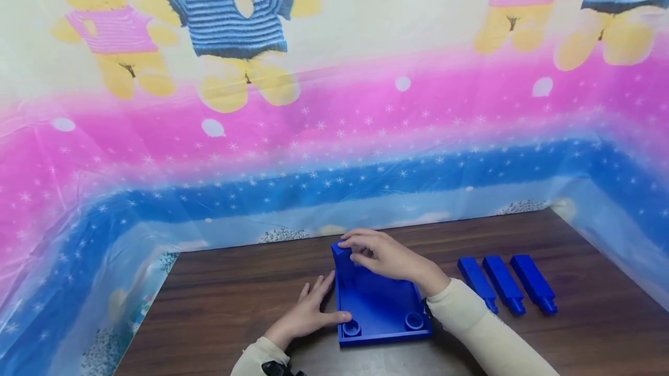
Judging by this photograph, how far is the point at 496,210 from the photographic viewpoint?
68.8 centimetres

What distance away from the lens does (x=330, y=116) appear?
1.672 feet

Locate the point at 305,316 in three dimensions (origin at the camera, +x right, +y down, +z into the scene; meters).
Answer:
(-0.058, 0.245, 0.454)

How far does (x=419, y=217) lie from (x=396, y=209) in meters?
0.07

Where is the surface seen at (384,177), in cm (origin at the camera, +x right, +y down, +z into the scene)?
(10.4, -3.1, 60.0)

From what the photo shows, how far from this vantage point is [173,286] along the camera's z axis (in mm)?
603

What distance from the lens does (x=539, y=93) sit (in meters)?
0.51

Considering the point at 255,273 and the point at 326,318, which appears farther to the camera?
the point at 255,273

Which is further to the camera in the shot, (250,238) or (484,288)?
(250,238)

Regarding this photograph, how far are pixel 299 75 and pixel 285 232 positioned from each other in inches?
16.15

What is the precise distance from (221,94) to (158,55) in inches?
4.03

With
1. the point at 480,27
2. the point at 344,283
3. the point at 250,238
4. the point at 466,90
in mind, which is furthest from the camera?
the point at 250,238

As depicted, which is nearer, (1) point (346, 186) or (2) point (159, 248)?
(1) point (346, 186)

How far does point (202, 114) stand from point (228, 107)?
0.05 m

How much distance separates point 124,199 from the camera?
0.57 m

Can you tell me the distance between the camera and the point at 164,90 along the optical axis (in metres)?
0.44

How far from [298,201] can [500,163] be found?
0.48 m

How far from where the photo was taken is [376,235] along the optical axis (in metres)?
0.45

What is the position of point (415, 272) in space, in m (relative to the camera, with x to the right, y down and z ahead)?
(0.121, 0.145, 0.412)

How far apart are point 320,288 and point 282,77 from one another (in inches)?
17.26

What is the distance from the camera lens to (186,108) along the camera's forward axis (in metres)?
0.46

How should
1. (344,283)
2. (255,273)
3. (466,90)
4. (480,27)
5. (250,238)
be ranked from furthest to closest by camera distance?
(250,238) > (255,273) > (344,283) > (466,90) > (480,27)

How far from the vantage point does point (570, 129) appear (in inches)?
22.60
